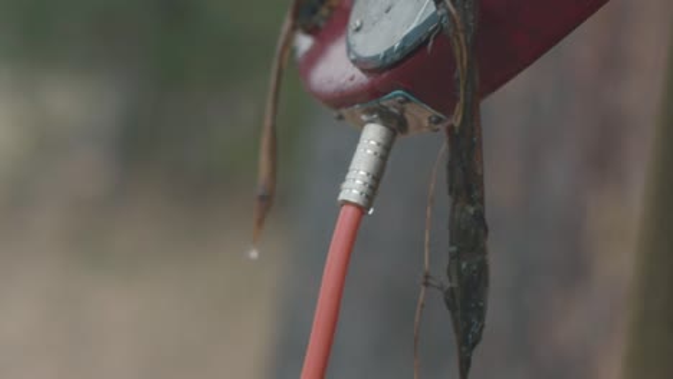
<question>How far off is the metal connector located at (367, 165) from whoever took this picture? Give it in cm.</question>
<answer>around 75.4 centimeters</answer>
<question>At what distance from the camera does the spot at pixel (420, 68) appear? Give it in cm.</question>
<answer>around 74.2 centimeters</answer>
<question>Give the 3D distance separating the spot at pixel (468, 197) and the metal connector located at (367, 165). Give it in cm.</question>
<answer>around 5.7 centimeters</answer>
<question>what's the real distance the spot at pixel (420, 68) to the spot at pixel (370, 91)
Give it in cm.</question>
<answer>around 3.9 centimeters</answer>
<question>what depth is the spot at pixel (468, 197) at
Give it in cm.</question>
<answer>around 72.3 centimeters</answer>
